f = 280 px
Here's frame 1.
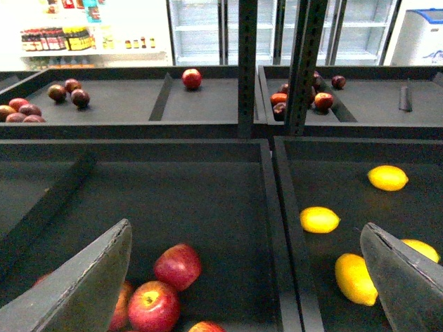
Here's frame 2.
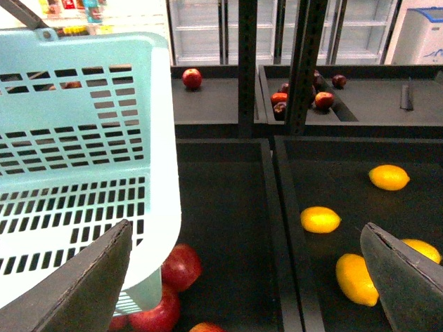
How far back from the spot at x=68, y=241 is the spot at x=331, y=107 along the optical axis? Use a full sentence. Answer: The difference in camera distance, the spot at x=331, y=107 minus the spot at x=68, y=241, is 78.8 centimeters.
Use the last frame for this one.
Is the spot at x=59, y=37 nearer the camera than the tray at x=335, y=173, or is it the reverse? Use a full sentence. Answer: For the spot at x=59, y=37 versus the tray at x=335, y=173, closer to the camera is the spot at x=59, y=37.
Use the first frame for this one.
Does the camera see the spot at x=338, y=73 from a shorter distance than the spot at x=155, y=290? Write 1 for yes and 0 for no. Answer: 0
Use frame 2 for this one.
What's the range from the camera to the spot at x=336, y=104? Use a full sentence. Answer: The spot at x=336, y=104 lies at roughly 113.1 centimeters from the camera.
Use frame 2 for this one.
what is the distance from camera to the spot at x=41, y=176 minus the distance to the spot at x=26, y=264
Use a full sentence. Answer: The depth of the spot at x=41, y=176 minus the depth of the spot at x=26, y=264 comes out to 8.2 centimeters.
